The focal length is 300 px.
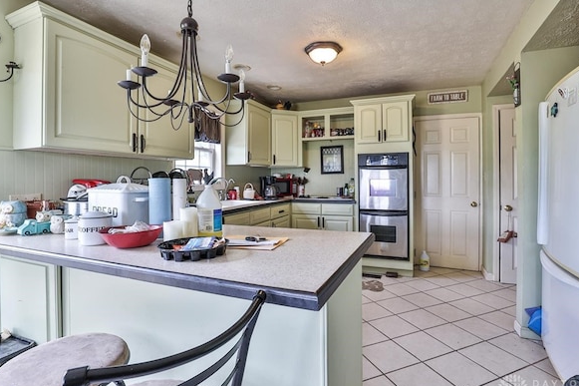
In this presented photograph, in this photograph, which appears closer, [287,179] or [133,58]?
[133,58]

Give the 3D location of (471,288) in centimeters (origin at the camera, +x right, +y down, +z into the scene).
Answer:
(201, 105, 333)

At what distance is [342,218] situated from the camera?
3948 mm

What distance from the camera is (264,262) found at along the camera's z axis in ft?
3.41

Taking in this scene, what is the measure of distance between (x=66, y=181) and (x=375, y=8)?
2516mm

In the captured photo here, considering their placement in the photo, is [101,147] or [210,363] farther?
[101,147]

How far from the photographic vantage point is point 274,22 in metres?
2.30

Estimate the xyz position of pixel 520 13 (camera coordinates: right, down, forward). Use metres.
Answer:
(1.68, -1.30, 2.17)

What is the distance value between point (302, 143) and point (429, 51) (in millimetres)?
2094

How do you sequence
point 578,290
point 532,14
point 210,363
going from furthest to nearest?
point 532,14
point 578,290
point 210,363

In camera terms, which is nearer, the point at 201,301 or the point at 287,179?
the point at 201,301

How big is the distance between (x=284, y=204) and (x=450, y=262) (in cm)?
237

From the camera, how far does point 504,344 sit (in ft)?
7.26

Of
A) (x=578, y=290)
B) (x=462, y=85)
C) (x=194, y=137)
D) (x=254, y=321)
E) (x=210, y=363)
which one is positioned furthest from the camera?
(x=462, y=85)

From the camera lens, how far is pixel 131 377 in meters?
0.47

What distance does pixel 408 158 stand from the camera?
11.9 ft

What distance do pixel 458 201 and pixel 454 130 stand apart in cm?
95

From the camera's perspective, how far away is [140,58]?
2.29m

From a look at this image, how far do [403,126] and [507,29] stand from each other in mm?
1403

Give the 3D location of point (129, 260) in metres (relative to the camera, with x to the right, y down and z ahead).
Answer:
(-0.56, 0.23, 1.05)

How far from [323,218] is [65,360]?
3266 mm

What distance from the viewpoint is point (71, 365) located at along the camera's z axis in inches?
37.9

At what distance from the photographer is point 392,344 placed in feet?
7.30
